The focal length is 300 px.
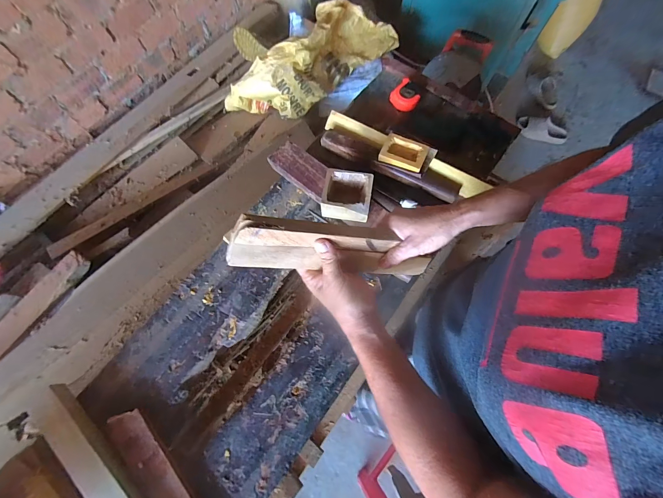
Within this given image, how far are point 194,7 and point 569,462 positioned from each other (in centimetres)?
169.8

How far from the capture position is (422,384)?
344mm

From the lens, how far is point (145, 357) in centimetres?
58.9

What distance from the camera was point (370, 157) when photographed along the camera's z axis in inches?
27.18

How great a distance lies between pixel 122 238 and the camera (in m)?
0.986

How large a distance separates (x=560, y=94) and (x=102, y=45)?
7.193ft

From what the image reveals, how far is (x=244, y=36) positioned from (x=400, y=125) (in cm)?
98.8

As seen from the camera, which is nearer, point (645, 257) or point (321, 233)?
point (645, 257)

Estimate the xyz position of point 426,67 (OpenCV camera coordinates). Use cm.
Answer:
(39.9, -76.2, 126.2)

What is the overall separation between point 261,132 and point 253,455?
1190 mm

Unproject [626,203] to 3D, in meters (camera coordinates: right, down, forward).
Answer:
(0.196, -0.030, 0.200)

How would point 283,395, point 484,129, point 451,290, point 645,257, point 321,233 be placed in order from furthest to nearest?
1. point 484,129
2. point 283,395
3. point 451,290
4. point 321,233
5. point 645,257

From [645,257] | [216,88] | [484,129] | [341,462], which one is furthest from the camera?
[216,88]

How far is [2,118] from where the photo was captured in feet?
3.179

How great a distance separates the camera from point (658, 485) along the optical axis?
0.457 ft

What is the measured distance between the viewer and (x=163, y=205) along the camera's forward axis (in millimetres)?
1180

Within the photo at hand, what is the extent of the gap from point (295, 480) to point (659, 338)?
61.9 cm

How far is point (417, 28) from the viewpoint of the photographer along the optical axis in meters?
1.546

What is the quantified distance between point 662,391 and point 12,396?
1217 mm

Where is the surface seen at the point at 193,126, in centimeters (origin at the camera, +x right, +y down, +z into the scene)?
(-60.6, -53.4, 131.3)

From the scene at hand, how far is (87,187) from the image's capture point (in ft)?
3.695

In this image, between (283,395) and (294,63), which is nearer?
(283,395)

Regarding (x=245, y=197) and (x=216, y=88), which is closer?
(x=245, y=197)
